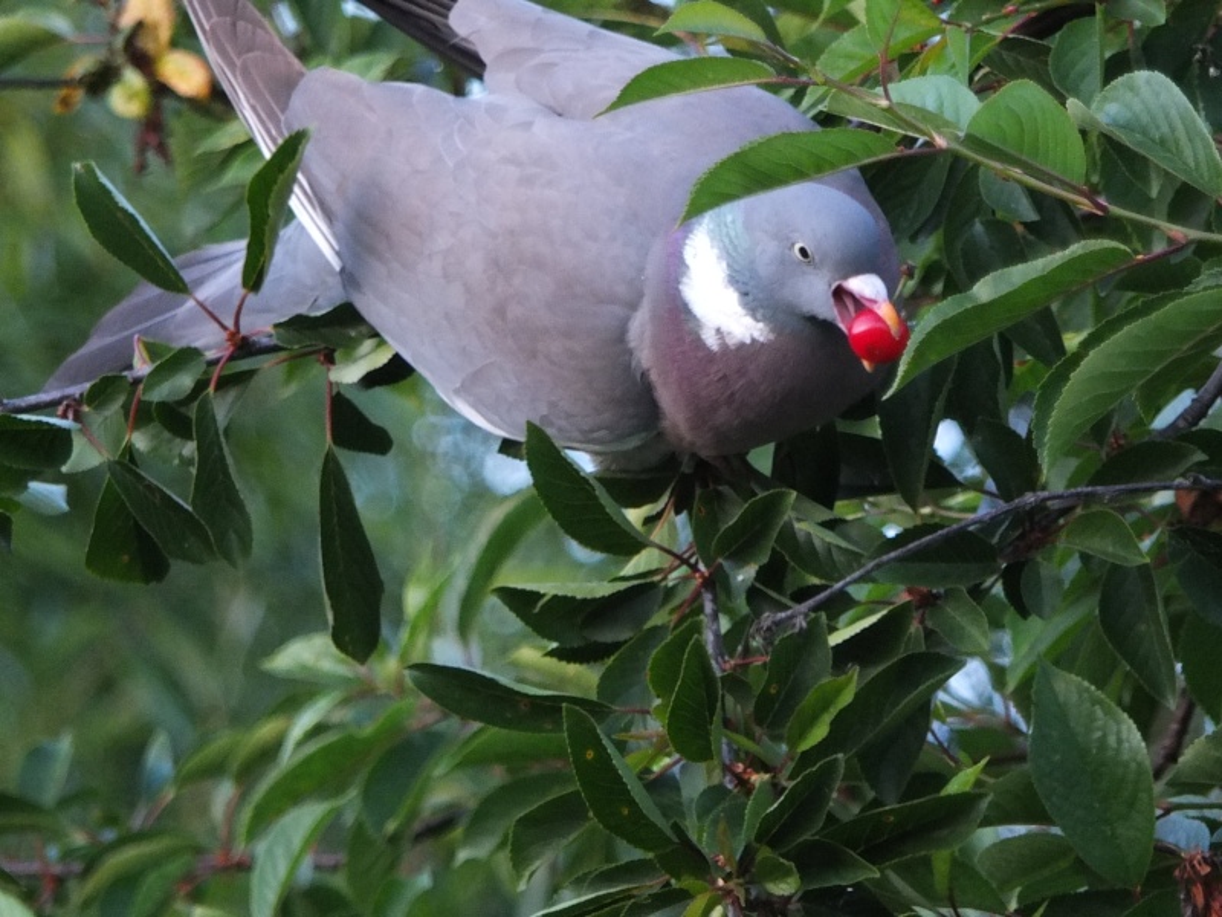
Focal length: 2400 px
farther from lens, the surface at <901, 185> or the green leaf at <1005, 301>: surface at <901, 185>
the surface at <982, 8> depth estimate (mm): 728
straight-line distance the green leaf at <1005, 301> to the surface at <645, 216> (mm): 230
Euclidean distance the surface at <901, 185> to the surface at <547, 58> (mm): 160
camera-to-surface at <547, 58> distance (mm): 882
